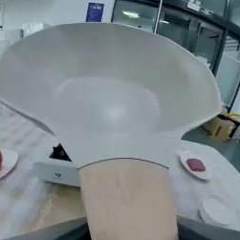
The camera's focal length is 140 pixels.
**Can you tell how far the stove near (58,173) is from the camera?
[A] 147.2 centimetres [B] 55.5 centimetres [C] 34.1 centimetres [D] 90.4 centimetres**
C

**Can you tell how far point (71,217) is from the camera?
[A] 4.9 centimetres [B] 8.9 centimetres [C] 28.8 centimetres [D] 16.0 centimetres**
C

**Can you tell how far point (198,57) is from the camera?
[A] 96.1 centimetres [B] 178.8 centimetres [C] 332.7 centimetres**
C

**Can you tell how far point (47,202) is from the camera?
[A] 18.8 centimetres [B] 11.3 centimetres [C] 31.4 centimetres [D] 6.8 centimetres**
C

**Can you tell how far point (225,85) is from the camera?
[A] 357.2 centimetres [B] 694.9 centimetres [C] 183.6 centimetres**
A

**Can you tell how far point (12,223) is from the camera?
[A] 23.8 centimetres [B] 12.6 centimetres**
A

